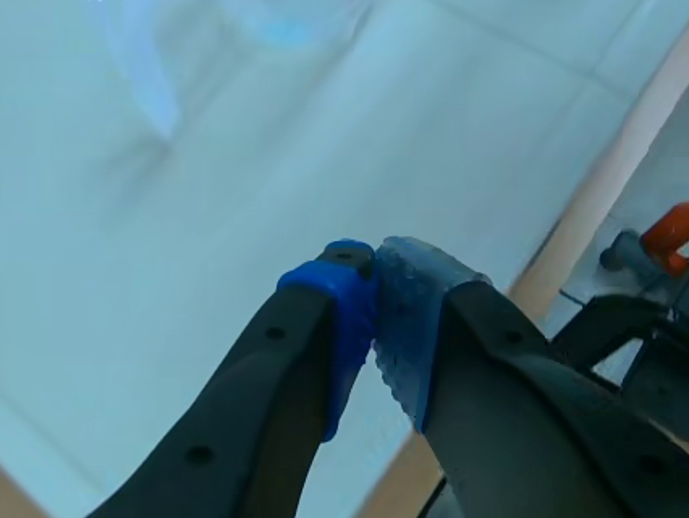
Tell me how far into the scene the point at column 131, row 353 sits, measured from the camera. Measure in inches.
9.7 inches.
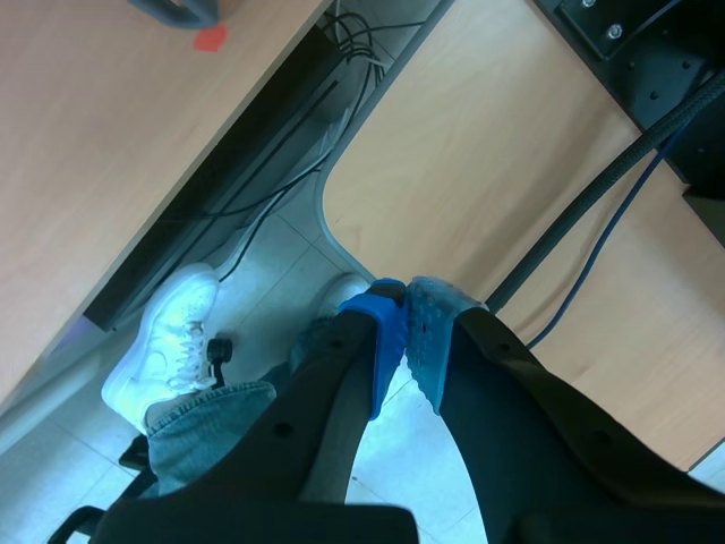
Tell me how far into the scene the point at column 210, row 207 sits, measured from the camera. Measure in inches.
21.9 inches.
